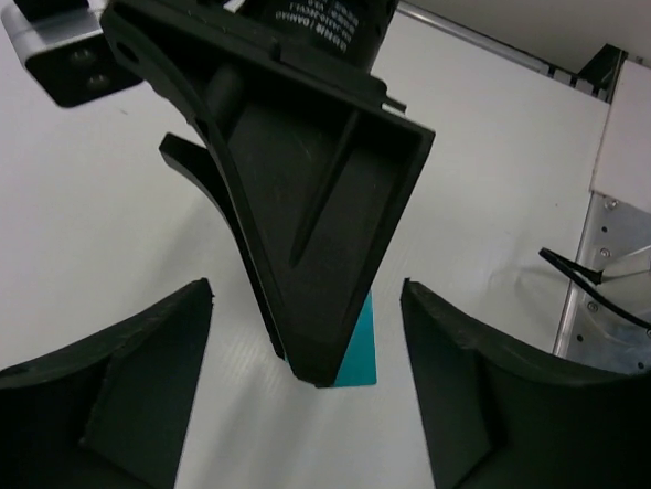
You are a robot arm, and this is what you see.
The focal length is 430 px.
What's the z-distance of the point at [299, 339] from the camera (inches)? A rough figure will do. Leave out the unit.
5

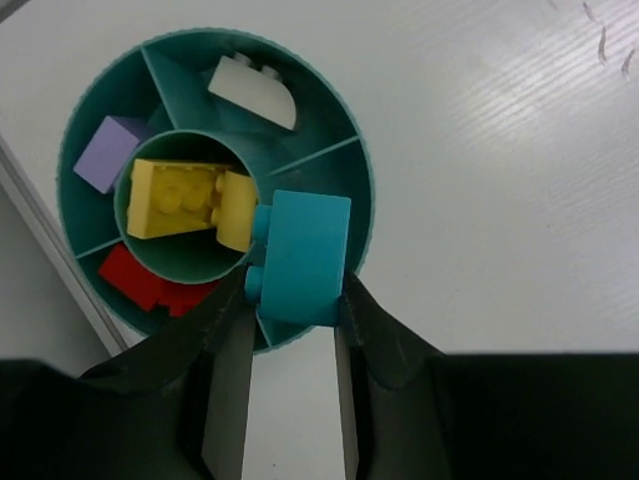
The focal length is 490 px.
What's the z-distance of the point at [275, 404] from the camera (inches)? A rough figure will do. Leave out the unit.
13

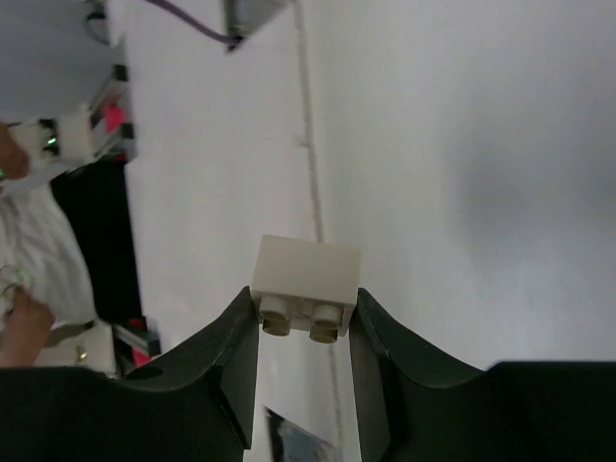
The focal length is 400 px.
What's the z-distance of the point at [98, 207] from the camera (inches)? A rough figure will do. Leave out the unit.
37

